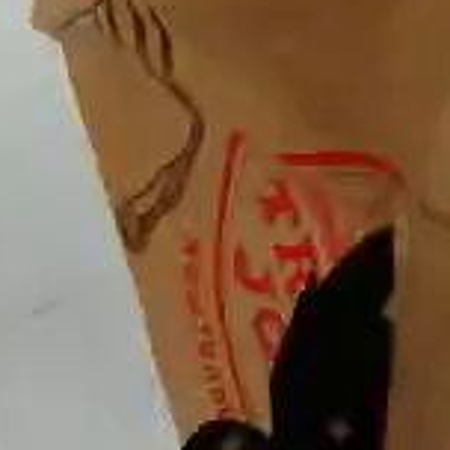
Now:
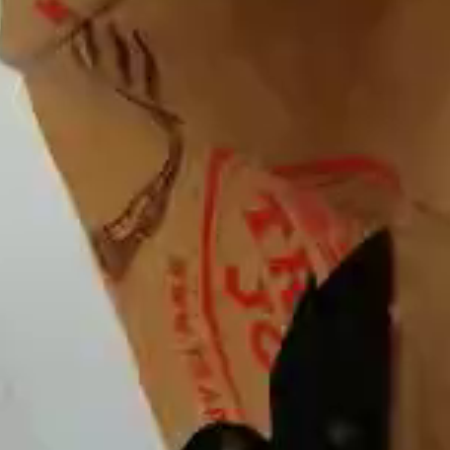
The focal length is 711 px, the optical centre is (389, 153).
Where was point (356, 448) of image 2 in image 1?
on the gripper
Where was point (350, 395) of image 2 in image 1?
on the gripper
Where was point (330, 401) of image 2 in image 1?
on the gripper
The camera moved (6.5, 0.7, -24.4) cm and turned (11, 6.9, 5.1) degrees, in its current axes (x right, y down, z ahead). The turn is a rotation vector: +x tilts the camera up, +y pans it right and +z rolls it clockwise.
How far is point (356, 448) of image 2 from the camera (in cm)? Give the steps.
Same point in image 1: it moves with the camera, so can't triangulate
Estimated depth ≈ 12.6 cm
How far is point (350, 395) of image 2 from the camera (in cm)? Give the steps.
Same point in image 1: it moves with the camera, so can't triangulate
Estimated depth ≈ 13.5 cm
